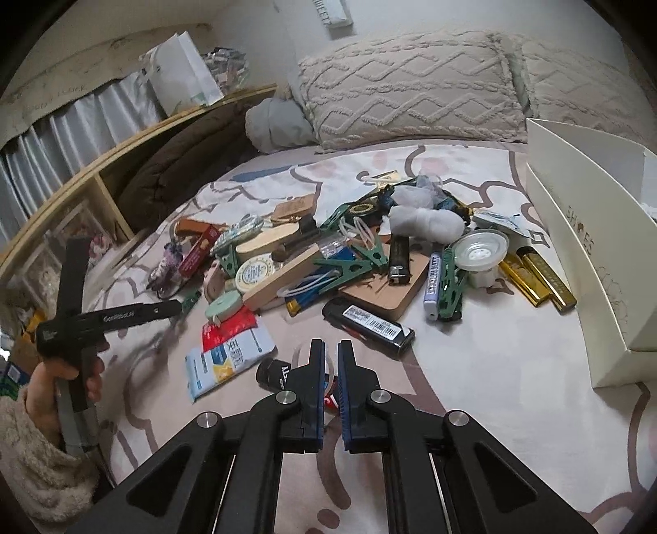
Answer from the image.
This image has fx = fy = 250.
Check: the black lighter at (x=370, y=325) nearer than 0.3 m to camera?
yes
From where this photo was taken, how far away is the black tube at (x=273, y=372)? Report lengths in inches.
7 in
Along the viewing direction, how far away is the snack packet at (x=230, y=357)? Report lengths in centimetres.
21 cm
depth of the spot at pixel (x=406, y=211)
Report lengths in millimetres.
216 mm
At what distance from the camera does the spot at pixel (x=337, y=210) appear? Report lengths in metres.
0.31 m
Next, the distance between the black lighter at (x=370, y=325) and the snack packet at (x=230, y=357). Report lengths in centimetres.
13 cm
